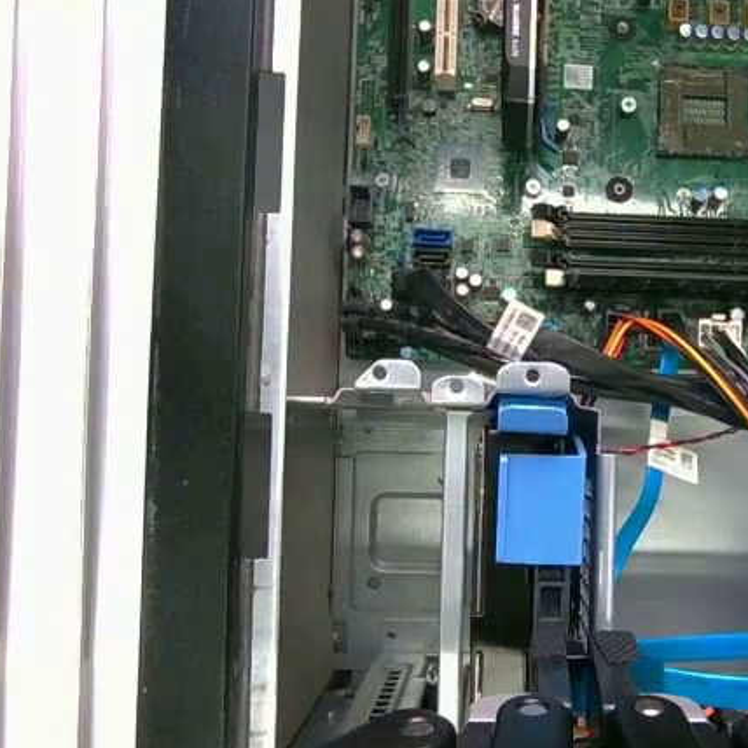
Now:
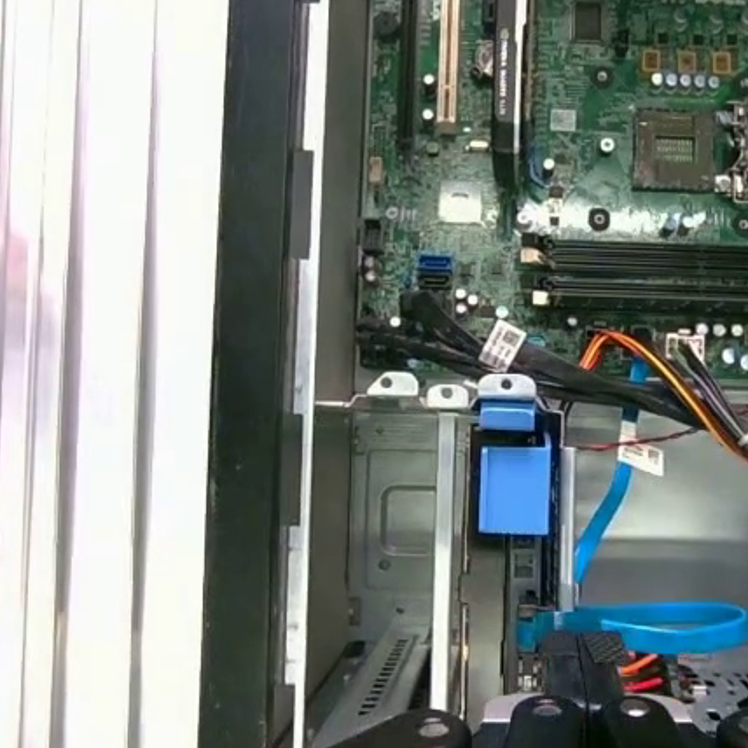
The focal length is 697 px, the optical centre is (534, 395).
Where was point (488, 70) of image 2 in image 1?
[494, 15]
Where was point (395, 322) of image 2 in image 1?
[386, 305]
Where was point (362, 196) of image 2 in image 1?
[348, 160]
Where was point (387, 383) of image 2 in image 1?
[380, 374]
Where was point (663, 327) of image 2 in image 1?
[692, 313]
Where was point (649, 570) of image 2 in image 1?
[673, 587]
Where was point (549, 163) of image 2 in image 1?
[563, 124]
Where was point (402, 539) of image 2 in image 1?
[394, 554]
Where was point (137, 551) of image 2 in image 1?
[88, 568]
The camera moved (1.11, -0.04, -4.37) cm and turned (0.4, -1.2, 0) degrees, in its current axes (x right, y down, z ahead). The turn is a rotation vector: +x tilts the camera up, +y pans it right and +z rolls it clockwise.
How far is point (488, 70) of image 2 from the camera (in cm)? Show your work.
Match in image 1: (494, 15)
Lens distortion: small
Corrected for the turn = (494, 15) rotated by (-0.4, 1.2, 0) degrees = (509, 22)
Shift in y = 22 - 70 = -48 px
Pixels from centre = 22 - 395 = -373 px
Depth = (focal length · move down - pixels from centre · move ahead) / shift = (697 · (-0.04) - (-373) · (-4.37)) / (-48) = (-27.88 - 1630.01) / (-48) = -1657.89 / (-48) = 34.5 cm
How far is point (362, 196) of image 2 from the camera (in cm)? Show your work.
Match in image 1: (348, 160)
Lens distortion: small
Corrected for the turn = (348, 160) rotated by (-0.4, 1.2, 0) degrees = (364, 167)
Shift in y = 167 - 196 = -29 px
Pixels from centre = 167 - 395 = -228 px
Depth = (focal length · move down - pixels from centre · move ahead) / shift = (697 · (-0.04) - (-228) · (-4.37)) / (-29) = (-27.88 - 996.36) / (-29) = -1024.24 / (-29) = 35.3 cm
